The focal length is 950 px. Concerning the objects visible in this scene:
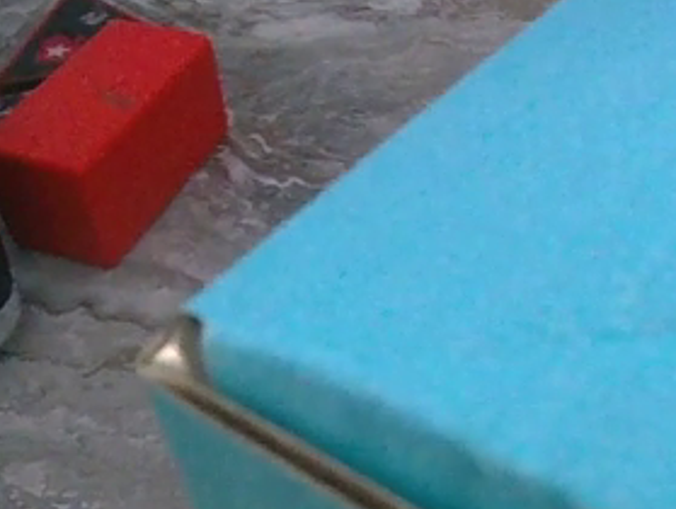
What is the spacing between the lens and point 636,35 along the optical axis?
6.5cm

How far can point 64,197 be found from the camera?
22.5 cm

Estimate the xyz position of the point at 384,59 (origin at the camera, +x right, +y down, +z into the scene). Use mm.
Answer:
(15, -59, 298)

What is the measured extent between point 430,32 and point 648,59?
0.828ft

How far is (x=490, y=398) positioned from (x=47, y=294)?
203 mm

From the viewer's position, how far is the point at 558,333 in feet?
0.151

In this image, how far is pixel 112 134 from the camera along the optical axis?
227 millimetres

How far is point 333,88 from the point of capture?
28.9cm

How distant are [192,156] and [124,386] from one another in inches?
2.90

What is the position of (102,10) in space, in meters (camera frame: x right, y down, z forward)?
(-0.072, -0.074, 0.313)

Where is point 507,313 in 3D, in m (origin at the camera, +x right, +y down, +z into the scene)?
(0.009, 0.003, 0.047)

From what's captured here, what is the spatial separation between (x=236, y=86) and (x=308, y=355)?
0.253 metres

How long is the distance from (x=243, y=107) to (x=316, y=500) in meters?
0.244

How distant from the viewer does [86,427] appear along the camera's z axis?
20.1 cm

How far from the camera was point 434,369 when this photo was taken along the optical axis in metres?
0.046

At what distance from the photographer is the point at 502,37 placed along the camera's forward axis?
303 millimetres

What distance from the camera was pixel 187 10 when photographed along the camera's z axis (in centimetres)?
32.7
